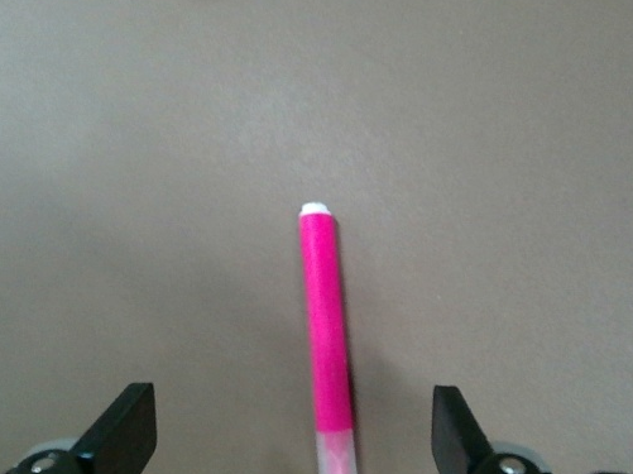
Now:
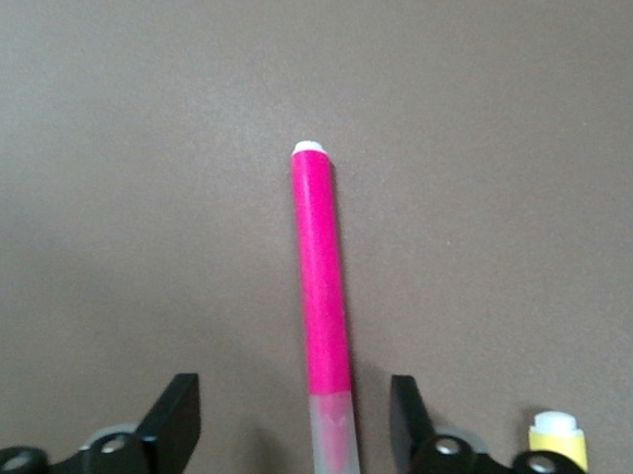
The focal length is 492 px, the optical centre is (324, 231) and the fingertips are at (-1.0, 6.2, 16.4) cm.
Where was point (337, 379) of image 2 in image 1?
[341, 418]
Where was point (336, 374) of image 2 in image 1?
[340, 414]
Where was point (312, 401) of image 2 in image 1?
[318, 437]
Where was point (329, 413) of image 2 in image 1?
[333, 450]
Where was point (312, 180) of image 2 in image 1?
[318, 240]
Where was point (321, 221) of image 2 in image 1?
[326, 277]
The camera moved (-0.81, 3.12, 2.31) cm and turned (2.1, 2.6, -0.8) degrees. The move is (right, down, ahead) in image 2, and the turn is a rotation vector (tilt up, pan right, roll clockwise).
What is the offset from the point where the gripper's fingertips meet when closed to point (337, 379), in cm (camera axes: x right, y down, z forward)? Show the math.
Same point in image 1: (341, 418)
Lens distortion: small
Corrected for the turn = (341, 418) rotated by (-2.1, -2.6, 0.8) degrees = (316, 439)
Disparity in y = 439 - 379 = 60 px
Pixels from centre = 439 - 231 = 208 px
Depth = (focal length · move down - pixels from centre · move ahead) / disparity = (492 · 3.12 - 208 · 2.31) / 60 = (1535.04 - 480.48) / 60 = 1054.56 / 60 = 17.6 cm
Right of the camera = (x - centre x) · depth / focal length = (337 - 324) · 17.6 / 492 = 0.5 cm
Down from the camera = (y - centre y) · depth / focal length = (379 - 231) · 17.6 / 492 = 5.3 cm
From the fingertips = (right, down, depth) - fingertips = (0.5, 5.3, 17.6) - (-1.0, 6.2, 16.4) = (1.5, -0.9, 1.2) cm
Between the fingers? maybe
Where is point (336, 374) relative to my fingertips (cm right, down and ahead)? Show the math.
Same point in image 1: (340, 414)
Lens distortion: small
Corrected for the turn = (340, 414) rotated by (-2.1, -2.6, 0.8) degrees = (315, 435)
Disparity in y = 435 - 374 = 61 px
Pixels from centre = 435 - 231 = 204 px
Depth = (focal length · move down - pixels from centre · move ahead) / disparity = (492 · 3.12 - 204 · 2.31) / 61 = (1535.04 - 471.24) / 61 = 1063.8 / 61 = 17.4 cm
Right of the camera = (x - centre x) · depth / focal length = (336 - 324) · 17.4 / 492 = 0.4 cm
Down from the camera = (y - centre y) · depth / focal length = (374 - 231) · 17.4 / 492 = 5.1 cm
From the fingertips = (right, down, depth) - fingertips = (0.4, 5.1, 17.4) - (-1.0, 6.2, 16.4) = (1.4, -1.1, 1.0) cm
Between the fingers? maybe
